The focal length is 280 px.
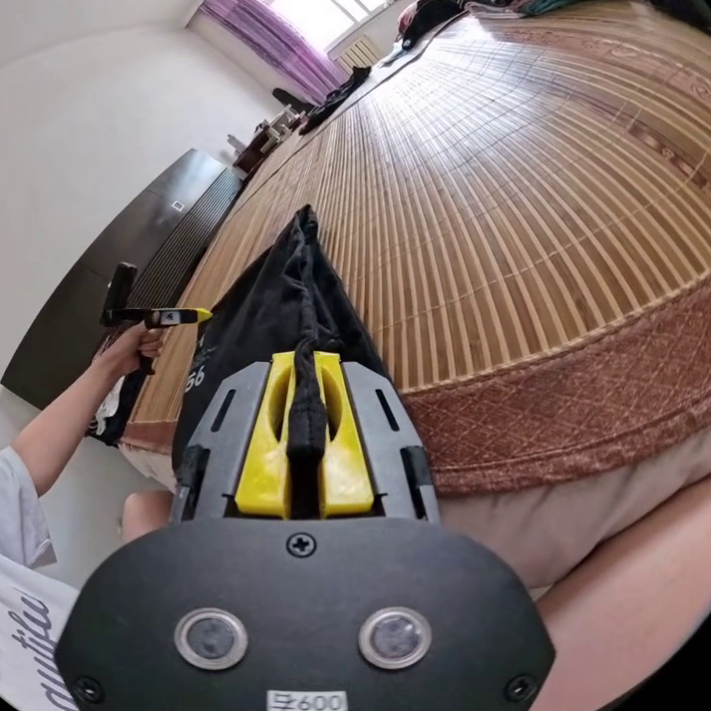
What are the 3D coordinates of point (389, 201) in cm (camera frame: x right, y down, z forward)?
(4.9, -18.9, 32.2)

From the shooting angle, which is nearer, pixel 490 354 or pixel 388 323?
pixel 490 354

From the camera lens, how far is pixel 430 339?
20.0cm

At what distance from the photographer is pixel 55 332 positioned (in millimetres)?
799

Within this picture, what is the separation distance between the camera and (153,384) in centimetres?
68.9

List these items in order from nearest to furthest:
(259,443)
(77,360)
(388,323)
(259,443) → (388,323) → (77,360)

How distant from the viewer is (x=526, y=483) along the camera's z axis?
0.119m

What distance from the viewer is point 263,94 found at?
8.559ft

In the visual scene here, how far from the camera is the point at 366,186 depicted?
38.6cm

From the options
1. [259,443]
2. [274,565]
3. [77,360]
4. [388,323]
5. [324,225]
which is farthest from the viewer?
[77,360]

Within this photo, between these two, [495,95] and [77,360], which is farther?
[77,360]

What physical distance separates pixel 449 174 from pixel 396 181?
0.297 ft

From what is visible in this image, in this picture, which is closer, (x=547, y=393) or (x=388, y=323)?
(x=547, y=393)

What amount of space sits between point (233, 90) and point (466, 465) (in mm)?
4018

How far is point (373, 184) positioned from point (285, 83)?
4192 millimetres

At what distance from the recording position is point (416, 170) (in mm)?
316

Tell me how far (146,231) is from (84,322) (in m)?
0.686

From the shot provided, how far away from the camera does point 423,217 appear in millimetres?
265

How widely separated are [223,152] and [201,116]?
0.507 metres

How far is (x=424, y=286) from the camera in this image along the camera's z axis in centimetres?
22.6

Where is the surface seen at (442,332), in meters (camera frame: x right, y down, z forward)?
(0.061, -0.015, 0.196)

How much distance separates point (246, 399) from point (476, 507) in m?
0.130

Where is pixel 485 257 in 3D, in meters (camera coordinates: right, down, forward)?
(0.100, -0.069, 0.195)
